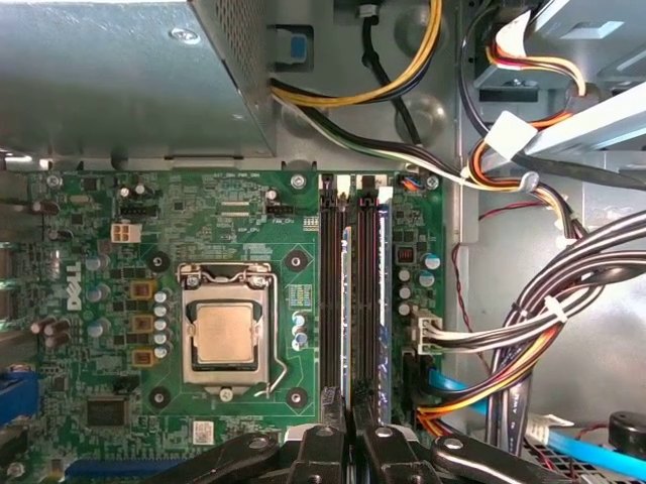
So if the motherboard located at (194, 301) were to go to where the CPU socket located at (227, 296) is, what's that move in the camera's left/right, up/down and forward/back? Right 18 millimetres, up 3 millimetres, forward 0 millimetres
Is the CPU socket narrow enough to fit between fingers that open to 90 millimetres? Yep
